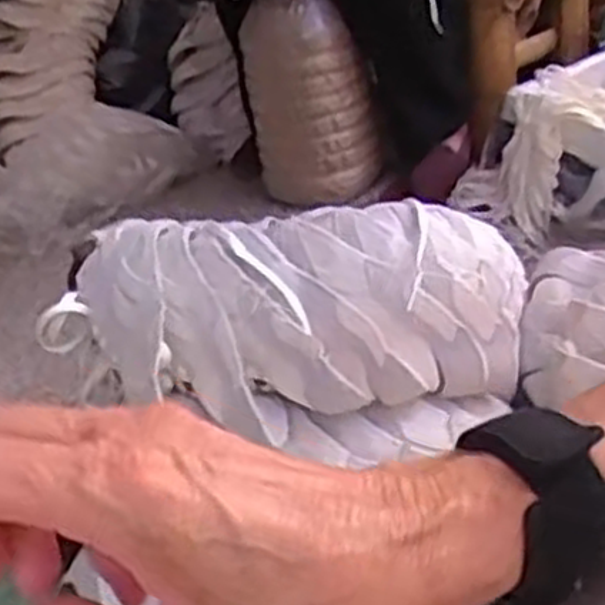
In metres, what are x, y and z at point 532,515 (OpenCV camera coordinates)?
(0.066, 0.061, 0.290)

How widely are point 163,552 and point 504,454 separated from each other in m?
0.10

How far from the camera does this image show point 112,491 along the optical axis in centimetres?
26.4

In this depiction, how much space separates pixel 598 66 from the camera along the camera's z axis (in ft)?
5.54

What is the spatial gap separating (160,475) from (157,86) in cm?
169.0

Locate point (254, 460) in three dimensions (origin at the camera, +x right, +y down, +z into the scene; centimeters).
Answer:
(-1.3, 4.4, 28.8)

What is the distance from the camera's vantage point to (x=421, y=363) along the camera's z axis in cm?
77.7

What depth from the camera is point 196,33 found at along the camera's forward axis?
190.6 cm

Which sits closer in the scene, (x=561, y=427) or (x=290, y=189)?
(x=561, y=427)

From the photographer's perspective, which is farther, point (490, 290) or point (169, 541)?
point (490, 290)

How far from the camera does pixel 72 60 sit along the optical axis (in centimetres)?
170.7

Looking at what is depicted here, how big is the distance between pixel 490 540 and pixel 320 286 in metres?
0.49

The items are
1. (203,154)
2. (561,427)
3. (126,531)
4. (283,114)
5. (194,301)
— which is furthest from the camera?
(203,154)

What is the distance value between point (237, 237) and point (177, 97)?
120.4cm

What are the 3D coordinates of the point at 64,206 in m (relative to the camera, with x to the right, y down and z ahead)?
(-0.366, -0.148, 1.641)

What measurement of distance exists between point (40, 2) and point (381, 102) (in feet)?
1.91

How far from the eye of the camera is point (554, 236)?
1.54 metres

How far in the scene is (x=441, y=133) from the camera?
5.567 ft

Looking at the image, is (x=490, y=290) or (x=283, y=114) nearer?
(x=490, y=290)

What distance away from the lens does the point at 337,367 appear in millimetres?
752

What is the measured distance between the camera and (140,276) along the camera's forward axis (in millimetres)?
784

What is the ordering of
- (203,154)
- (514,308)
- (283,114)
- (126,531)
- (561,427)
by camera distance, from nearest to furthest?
(126,531) → (561,427) → (514,308) → (283,114) → (203,154)

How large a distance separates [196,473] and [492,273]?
618mm
